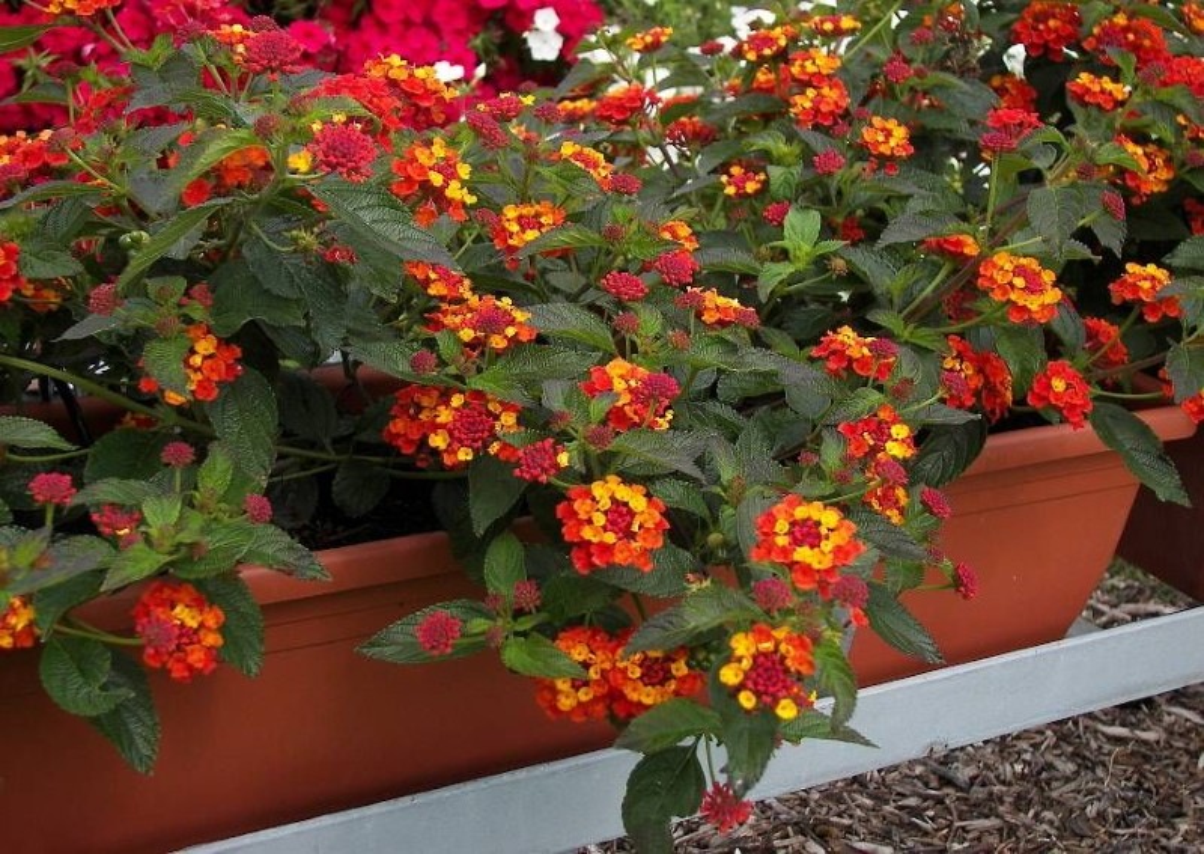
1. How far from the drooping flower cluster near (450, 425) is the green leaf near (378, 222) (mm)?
Roughly 110 mm
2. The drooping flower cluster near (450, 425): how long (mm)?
Roughly 61 mm
